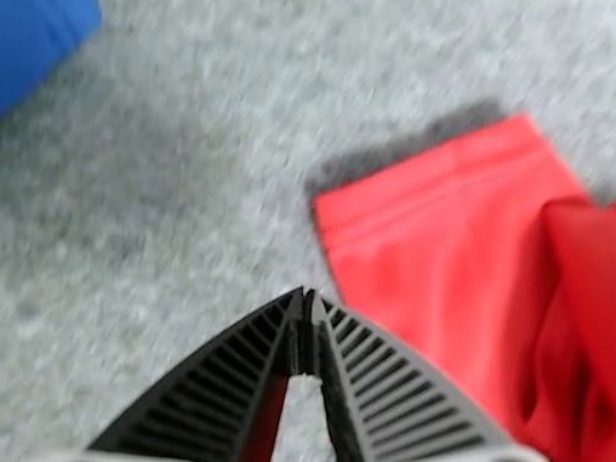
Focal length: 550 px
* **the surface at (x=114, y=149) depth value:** 17 cm
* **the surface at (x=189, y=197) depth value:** 18 cm
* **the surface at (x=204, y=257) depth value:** 17 cm
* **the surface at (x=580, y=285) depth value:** 19 cm
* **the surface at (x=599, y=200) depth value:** 21 cm
